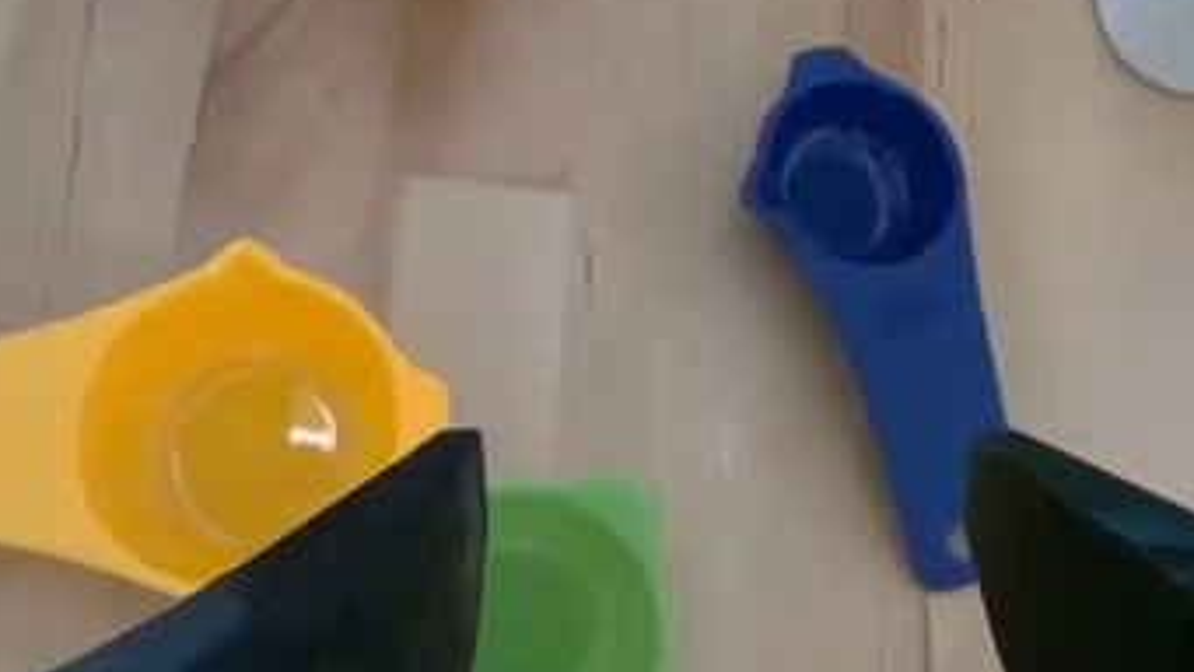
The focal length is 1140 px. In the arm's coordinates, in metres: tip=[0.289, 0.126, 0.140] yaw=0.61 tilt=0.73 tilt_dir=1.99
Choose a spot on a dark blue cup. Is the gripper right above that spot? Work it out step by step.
Dark blue cup: at (873, 215)
Going straight down, the gripper lands at: (577, 588)
Offset right in the image ≈ 0.078 m
Offset up in the image ≈ 0.097 m
Image right, in the arm's axes = (cos(yaw), sin(yaw)) = (cos(0.61), sin(0.61)) = (0.820, 0.573)
Image up, in the arm's axes = (-sin(yaw), cos(yaw)) = (-0.573, 0.820)
Move = offset right · image right + offset up · image up = 0.078 · (0.820, 0.573) + 0.097 · (-0.573, 0.820) = (0.008, 0.124) m
Target = tip + move = (0.289, 0.126) + (0.008, 0.124) = (0.297, 0.250) m
Distance to move = √(0.008² + 0.124²) = 0.124 m
Lined up (within 0.02 m)? 0.124 ≥ 0.02, so no
